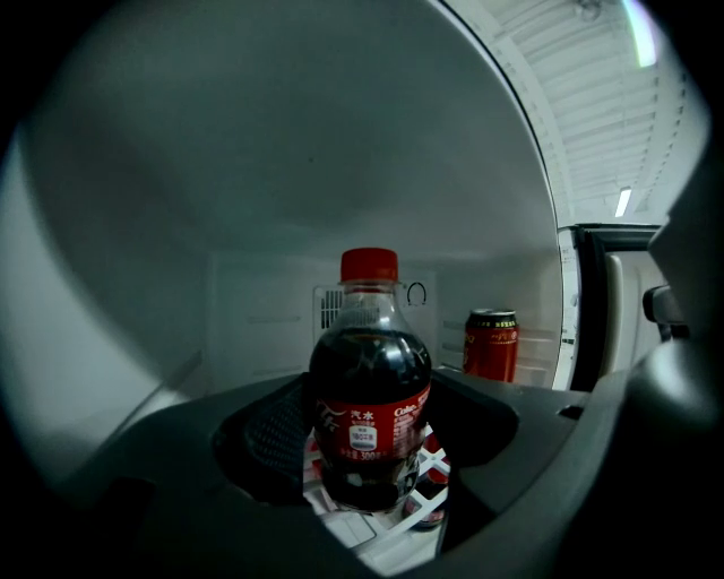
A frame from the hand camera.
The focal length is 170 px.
Distance of the spot near (x=371, y=369) from the lens, in centimeters?

5.8 centimeters

Relative to the camera, is point (x=336, y=305) farther off than point (x=509, y=209)? Reply YES or NO.

YES

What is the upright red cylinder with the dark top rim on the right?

It is a drink can.

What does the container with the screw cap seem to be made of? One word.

Plastic

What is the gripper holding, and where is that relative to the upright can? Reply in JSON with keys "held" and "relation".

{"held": "bottle", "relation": "left of the can"}

